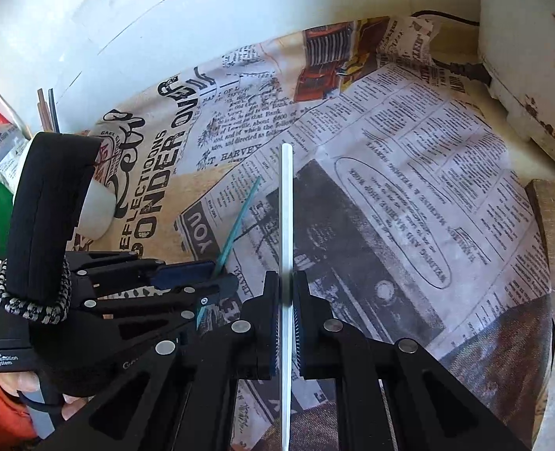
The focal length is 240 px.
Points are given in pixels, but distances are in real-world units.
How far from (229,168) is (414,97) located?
21.0 cm

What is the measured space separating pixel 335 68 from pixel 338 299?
0.265m

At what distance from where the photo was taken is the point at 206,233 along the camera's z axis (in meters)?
0.217

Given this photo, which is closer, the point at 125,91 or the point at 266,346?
the point at 266,346

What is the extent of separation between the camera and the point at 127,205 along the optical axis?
0.289 meters

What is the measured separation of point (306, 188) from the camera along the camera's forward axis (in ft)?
0.642

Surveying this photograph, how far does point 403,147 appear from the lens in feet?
0.585

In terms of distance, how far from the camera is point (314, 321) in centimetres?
8.3

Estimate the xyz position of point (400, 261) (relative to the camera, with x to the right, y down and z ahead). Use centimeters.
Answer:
(8.4, 2.5, 14.8)

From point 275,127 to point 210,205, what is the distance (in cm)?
10.6

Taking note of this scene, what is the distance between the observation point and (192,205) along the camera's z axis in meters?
0.238

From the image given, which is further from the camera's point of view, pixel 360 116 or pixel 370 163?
pixel 360 116

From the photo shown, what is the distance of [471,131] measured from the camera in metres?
0.158

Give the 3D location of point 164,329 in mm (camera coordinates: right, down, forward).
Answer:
(-50, 47, 92)

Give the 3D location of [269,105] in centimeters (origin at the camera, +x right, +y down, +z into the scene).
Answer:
(-1.0, -14.0, 25.7)

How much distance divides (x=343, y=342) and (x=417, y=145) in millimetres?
180

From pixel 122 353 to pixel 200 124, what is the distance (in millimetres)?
293

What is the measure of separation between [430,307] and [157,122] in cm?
44.2

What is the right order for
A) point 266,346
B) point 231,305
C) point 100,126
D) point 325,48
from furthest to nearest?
point 100,126 → point 325,48 → point 231,305 → point 266,346

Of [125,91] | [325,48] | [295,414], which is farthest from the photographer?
[125,91]

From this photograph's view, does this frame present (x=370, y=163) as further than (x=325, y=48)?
No

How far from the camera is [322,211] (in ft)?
0.599

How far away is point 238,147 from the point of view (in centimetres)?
24.7
